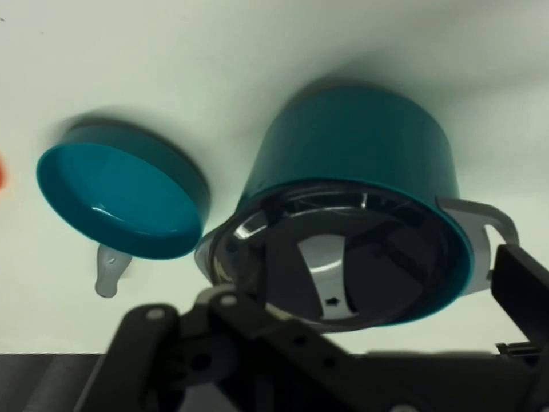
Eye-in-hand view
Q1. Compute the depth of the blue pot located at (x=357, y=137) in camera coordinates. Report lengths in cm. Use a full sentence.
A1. The blue pot located at (x=357, y=137) has a depth from the camera of 17.6 cm.

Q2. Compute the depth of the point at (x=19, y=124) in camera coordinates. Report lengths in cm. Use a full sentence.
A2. The point at (x=19, y=124) has a depth from the camera of 28.8 cm.

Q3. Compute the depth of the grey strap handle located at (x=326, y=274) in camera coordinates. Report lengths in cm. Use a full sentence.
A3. The grey strap handle located at (x=326, y=274) has a depth from the camera of 17.6 cm.

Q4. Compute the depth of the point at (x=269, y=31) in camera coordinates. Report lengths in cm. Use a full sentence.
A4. The point at (x=269, y=31) has a depth from the camera of 20.5 cm.

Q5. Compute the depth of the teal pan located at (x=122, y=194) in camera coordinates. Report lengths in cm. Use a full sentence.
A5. The teal pan located at (x=122, y=194) has a depth from the camera of 31.6 cm.

